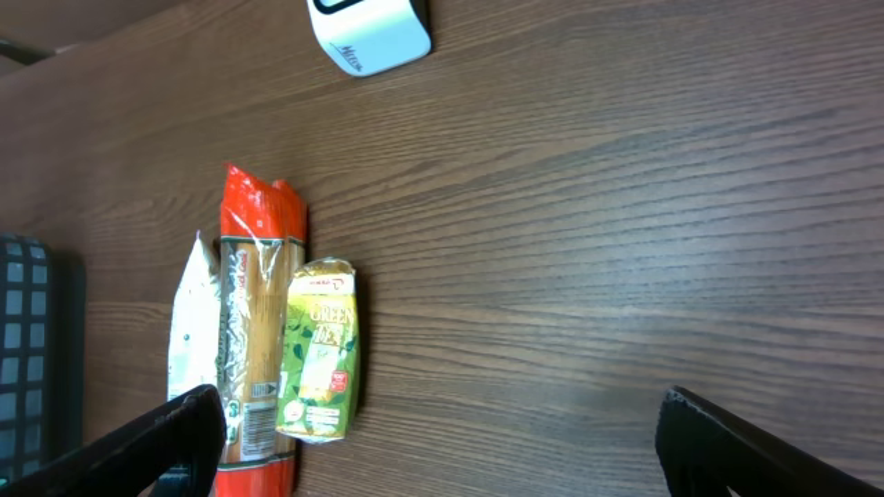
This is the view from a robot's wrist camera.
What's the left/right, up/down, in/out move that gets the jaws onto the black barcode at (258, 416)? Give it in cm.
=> 14.4 centimeters to the left / 19.9 centimeters down / 19.4 centimeters forward
